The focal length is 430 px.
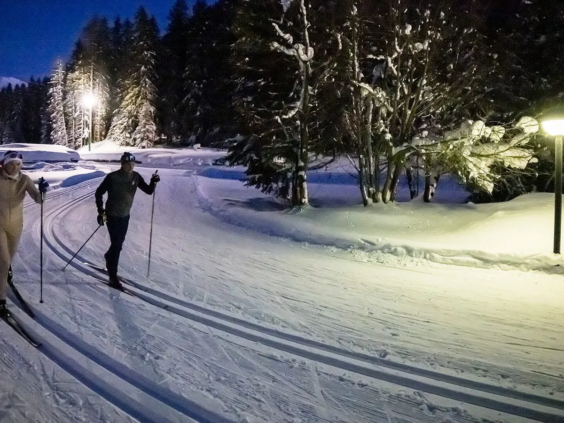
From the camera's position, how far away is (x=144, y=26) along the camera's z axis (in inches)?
2015

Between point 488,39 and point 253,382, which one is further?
point 488,39

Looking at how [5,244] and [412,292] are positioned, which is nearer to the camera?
[5,244]

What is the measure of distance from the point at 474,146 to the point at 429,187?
4756mm

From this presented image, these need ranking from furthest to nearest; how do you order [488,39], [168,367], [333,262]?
[488,39] > [333,262] > [168,367]

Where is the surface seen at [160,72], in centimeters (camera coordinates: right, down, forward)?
(-1549, -1775, 5406)

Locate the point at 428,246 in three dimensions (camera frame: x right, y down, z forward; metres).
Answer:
(3.19, 0.78, 9.78)

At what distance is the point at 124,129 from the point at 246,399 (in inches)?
2187

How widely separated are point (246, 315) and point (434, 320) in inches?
96.8

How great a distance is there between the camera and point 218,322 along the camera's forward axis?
17.5ft

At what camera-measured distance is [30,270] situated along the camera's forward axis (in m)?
7.07

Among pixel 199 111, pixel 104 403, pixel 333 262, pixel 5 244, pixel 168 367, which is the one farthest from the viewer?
pixel 199 111

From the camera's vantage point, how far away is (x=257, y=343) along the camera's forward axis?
15.8 feet

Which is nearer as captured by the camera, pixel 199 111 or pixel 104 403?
pixel 104 403

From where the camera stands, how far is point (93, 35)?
6215cm

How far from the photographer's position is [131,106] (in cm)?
5273

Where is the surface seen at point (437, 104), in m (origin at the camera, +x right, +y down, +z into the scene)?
(4.96, -3.44, 14.31)

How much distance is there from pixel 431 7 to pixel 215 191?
514 inches

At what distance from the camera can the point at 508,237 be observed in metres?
9.92

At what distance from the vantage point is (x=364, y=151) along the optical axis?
48.3 ft

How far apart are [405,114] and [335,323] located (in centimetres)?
996

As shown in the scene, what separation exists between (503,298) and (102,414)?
19.7 feet

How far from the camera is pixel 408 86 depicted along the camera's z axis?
13.7 metres
